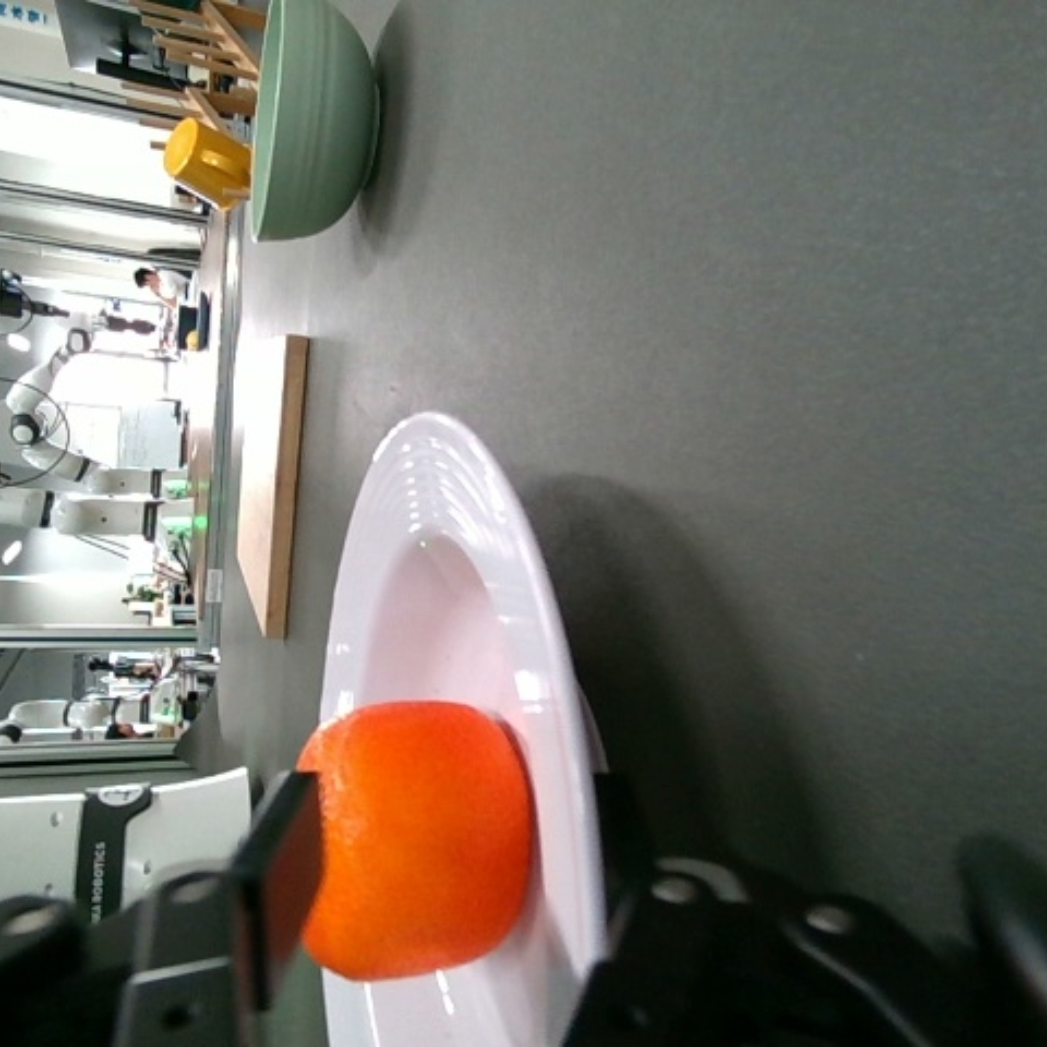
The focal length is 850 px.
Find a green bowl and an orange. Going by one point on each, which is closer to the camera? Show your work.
Green bowl: at (317, 107), depth: about 41.0 cm
Orange: at (424, 779), depth: about 18.4 cm
Compare the depths: 18.4 < 41.0
Closer: orange
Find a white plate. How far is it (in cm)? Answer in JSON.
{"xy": [443, 594], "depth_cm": 25.1}
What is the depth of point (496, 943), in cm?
19.2
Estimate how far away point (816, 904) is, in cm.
10.9
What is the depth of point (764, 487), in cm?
14.7
